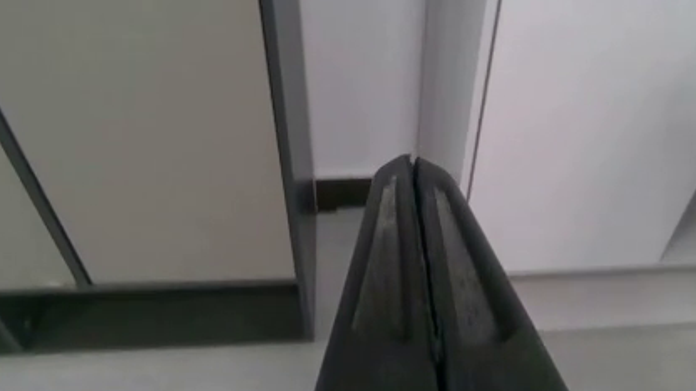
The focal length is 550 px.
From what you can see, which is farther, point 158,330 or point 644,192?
point 158,330

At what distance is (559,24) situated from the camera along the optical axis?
1.490ft

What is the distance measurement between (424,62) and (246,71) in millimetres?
339

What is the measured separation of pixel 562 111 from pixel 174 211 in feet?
1.309

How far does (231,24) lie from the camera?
448mm

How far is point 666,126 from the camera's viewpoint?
1.742 ft

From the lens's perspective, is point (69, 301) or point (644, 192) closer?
point (644, 192)

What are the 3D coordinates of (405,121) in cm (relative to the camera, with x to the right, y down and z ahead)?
(8.7, -11.2, 84.1)

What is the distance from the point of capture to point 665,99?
0.511 m

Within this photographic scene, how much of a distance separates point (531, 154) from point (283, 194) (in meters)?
0.252

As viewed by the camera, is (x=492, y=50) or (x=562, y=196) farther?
(x=562, y=196)

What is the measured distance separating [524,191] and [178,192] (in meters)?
0.357

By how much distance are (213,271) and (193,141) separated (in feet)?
0.620

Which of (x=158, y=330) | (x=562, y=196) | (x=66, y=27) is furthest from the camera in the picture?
(x=158, y=330)

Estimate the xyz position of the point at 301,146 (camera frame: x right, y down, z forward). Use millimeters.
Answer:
(-55, -59, 671)

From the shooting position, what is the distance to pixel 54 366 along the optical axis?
2.483 ft

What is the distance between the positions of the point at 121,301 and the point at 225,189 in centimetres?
34.9

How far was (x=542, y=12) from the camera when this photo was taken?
0.448 metres

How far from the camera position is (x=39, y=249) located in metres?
0.621

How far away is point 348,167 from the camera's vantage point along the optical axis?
35.64 inches

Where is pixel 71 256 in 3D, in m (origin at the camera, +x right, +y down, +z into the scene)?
(-0.308, 0.068, 0.630)

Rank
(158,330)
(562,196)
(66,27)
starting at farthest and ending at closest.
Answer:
(158,330) > (562,196) > (66,27)

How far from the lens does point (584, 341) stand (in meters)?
0.771
